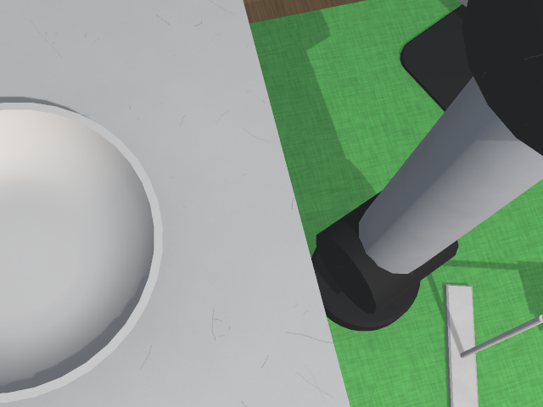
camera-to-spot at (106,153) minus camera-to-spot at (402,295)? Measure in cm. -53.8 cm
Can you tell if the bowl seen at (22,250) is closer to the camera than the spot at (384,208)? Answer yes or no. Yes
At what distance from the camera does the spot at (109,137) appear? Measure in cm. 27.2 cm
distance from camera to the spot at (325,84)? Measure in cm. 93.5 cm
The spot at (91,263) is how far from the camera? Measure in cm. 27.4 cm
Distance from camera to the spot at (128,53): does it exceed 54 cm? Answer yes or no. No
